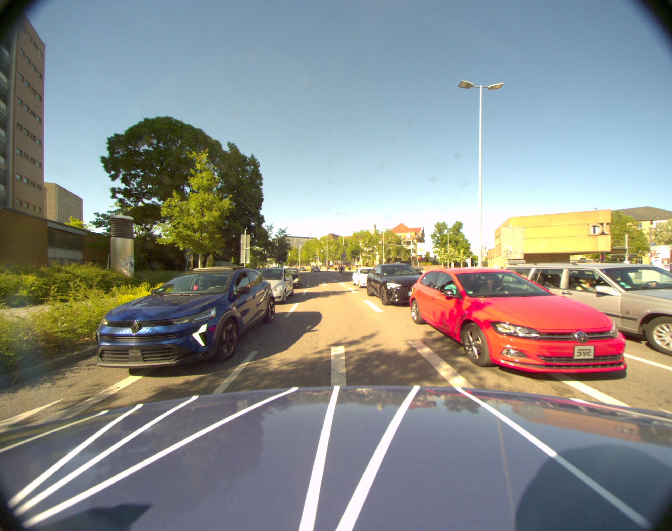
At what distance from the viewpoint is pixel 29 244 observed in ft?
52.5

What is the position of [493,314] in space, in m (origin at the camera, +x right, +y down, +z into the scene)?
(2.29, 0.67, 3.46)

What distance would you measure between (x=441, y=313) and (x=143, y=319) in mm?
4860

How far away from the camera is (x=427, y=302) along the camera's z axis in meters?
5.10

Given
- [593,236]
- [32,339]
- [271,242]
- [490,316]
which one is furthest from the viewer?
[593,236]

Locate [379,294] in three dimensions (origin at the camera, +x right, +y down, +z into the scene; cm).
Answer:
(171, 106, 949)

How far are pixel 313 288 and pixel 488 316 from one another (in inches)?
603

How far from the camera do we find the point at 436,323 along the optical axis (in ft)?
15.4

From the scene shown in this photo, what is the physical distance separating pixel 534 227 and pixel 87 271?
134ft

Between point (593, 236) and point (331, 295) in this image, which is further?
point (593, 236)

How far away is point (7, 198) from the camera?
103 ft

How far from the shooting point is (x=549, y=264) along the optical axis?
31.3 meters

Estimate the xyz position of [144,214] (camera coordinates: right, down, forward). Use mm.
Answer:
(-23709, -6635, 28986)

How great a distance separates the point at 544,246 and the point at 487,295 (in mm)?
32868

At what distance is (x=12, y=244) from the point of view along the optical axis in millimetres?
14615

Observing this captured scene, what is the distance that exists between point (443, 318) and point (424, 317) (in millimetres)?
943

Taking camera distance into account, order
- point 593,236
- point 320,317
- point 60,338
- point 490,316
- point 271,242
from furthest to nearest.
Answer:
1. point 593,236
2. point 271,242
3. point 320,317
4. point 60,338
5. point 490,316

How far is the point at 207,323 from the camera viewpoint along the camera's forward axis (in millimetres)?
3604

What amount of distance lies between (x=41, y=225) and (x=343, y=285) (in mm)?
22653

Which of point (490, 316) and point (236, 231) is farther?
point (236, 231)

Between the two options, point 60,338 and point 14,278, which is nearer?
point 60,338

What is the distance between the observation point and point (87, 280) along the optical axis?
1073 cm

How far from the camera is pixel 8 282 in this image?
8.72 meters
